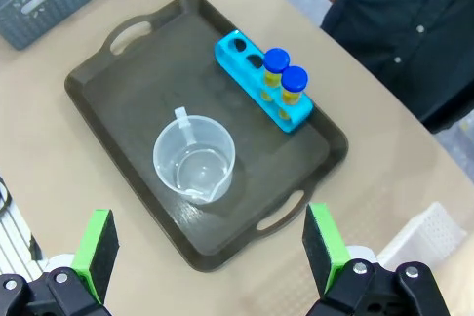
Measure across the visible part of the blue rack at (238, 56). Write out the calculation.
Real size ≈ 17.3 cm
Edge pixels: (220, 39), (302, 121)
Size in the image = √((302 - 220)² + (121 - 39)²) = 116 px
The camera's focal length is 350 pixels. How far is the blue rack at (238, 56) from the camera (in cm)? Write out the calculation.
Distance from the camera = focal length × real size / size in the image = 350 × 17.3 / 116 = 52.2 cm
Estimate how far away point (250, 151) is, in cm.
51.8
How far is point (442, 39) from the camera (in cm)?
49.3
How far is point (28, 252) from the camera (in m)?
0.610
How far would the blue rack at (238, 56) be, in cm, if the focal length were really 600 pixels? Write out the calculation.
Distance from the camera = focal length × real size / size in the image = 600 × 17.3 / 116 = 89.5 cm
